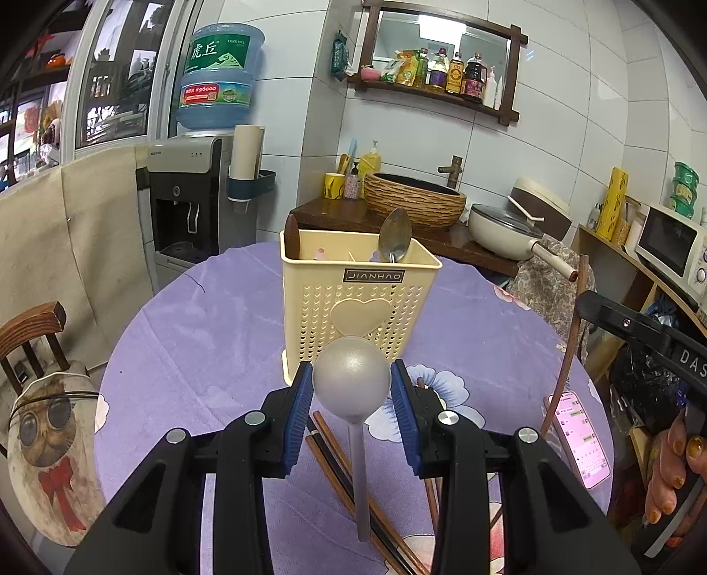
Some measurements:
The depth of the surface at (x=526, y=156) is 0.94 m.
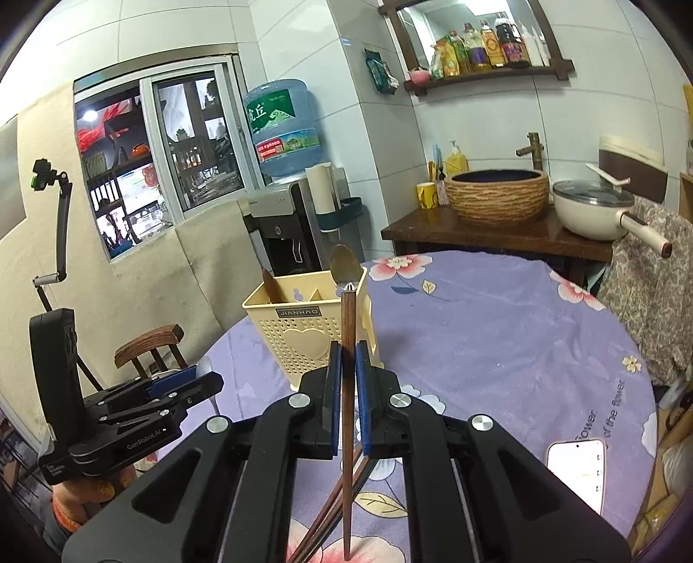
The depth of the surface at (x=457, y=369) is 0.32 m.
